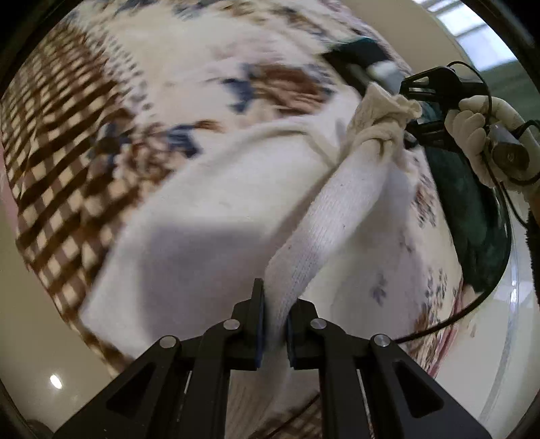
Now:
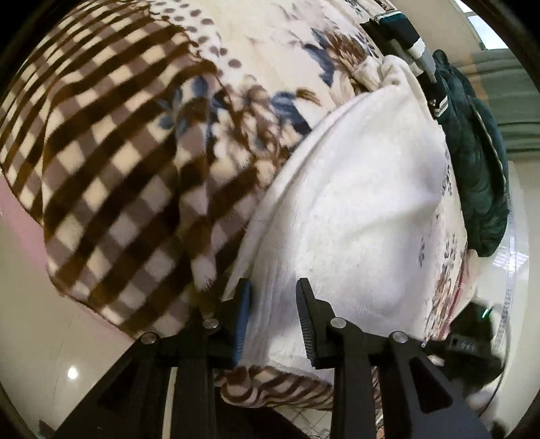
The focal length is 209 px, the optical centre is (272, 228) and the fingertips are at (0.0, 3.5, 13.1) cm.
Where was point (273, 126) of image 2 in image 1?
[161, 153]
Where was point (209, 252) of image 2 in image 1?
[94, 244]
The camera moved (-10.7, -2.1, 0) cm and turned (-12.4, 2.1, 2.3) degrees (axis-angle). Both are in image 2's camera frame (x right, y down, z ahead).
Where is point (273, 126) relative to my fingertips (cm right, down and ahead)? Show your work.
In image 1: (161, 153)
Lens distortion: too large to triangulate
Depth ≈ 13.8 cm
Right of the camera ≈ 0.0 cm
Down from the camera ≈ -7.4 cm
Offset = (right, down, depth) - fingertips = (0.0, -7.4, 13.8) - (0.0, 3.5, 13.1) = (0.0, -10.9, 0.7) cm
Between the fingers? no
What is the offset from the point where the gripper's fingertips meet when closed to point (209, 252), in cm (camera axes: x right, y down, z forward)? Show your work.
In image 1: (94, 244)
Lens distortion: too large to triangulate
Depth ≈ 11.1 cm
Right of the camera ≈ -3.5 cm
Down from the camera ≈ 1.3 cm
Offset = (right, down, depth) - fingertips = (-3.5, 1.3, 11.1) - (0.0, 3.5, 13.1) = (-3.5, -2.2, -2.0) cm
Between the fingers? no
